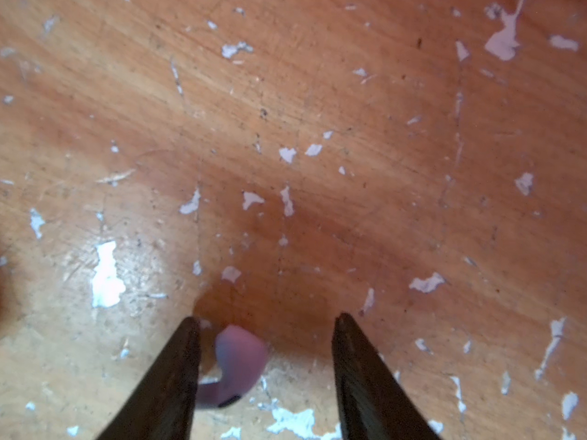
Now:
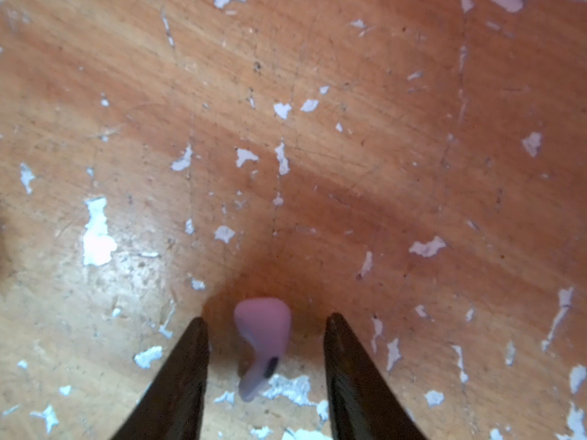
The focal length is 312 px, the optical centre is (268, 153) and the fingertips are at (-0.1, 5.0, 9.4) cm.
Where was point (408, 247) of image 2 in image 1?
[408, 283]
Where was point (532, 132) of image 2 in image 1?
[524, 173]
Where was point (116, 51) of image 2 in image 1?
[126, 99]
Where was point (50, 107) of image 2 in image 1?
[61, 154]
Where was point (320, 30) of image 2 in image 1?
[324, 78]
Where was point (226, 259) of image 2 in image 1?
[233, 298]
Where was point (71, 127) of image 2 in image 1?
[82, 173]
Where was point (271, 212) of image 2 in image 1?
[277, 252]
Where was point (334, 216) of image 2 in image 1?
[337, 255]
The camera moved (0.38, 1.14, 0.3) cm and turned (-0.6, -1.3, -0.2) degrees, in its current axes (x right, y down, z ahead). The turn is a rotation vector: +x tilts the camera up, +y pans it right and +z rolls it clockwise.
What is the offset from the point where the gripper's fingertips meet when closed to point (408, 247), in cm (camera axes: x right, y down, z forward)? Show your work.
Same point in image 1: (408, 283)
Lens distortion: small
With the camera's turn undone = (408, 283) rotated by (0.6, 1.3, 0.2) degrees = (416, 281)
Parallax in y = 281 - 247 = 34 px
Pixels from centre = 281 - 153 = 128 px
Depth = (focal length × move down - pixels from centre × move ahead) / parallax = (312 × 1.14 - 128 × 0.3) / 34 = (355.68 - 38.4) / 34 = 317.28 / 34 = 9.3 cm
Right of the camera = (x - centre x) × depth / focal length = (408 - 268) × 9.3 / 312 = 4.2 cm
Down from the camera = (y - centre y) × depth / focal length = (247 - 153) × 9.3 / 312 = 2.8 cm
Offset = (right, down, depth) - fingertips = (4.2, 2.8, 9.3) - (-0.1, 5.0, 9.4) = (4.3, -2.2, -0.1) cm
Between the fingers? no
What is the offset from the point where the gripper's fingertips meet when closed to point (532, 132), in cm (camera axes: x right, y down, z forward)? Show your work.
Same point in image 1: (524, 173)
Lens distortion: small
With the camera's turn undone = (524, 173) rotated by (0.6, 1.3, 0.2) degrees = (536, 171)
Parallax in y = 171 - 132 = 39 px
Pixels from centre = 171 - 153 = 18 px
Depth = (focal length × move down - pixels from centre × move ahead) / parallax = (312 × 1.14 - 18 × 0.3) / 39 = (355.68 - 5.4) / 39 = 350.28 / 39 = 9.0 cm
Right of the camera = (x - centre x) × depth / focal length = (532 - 268) × 9.0 / 312 = 7.6 cm
Down from the camera = (y - centre y) × depth / focal length = (132 - 153) × 9.0 / 312 = -0.6 cm
Offset = (right, down, depth) - fingertips = (7.6, -0.6, 9.0) - (-0.1, 5.0, 9.4) = (7.7, -5.6, -0.4) cm
Between the fingers? no
